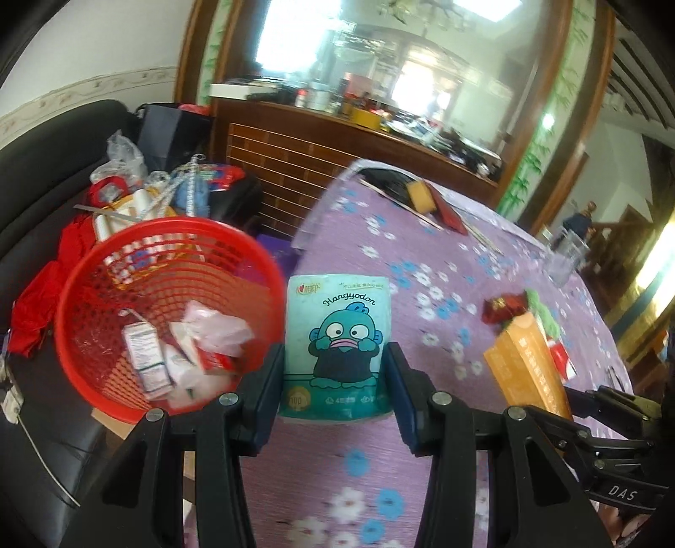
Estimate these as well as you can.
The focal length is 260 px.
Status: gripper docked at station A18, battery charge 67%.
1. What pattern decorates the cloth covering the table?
White and blue flowers
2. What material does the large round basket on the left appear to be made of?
Red plastic
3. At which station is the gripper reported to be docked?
The gripper is reported to be docked at station A18.
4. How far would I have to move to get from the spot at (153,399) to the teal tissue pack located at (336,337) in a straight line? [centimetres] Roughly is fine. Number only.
24
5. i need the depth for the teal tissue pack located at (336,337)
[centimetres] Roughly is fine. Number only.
11
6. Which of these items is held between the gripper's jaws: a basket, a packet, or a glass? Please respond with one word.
Packet
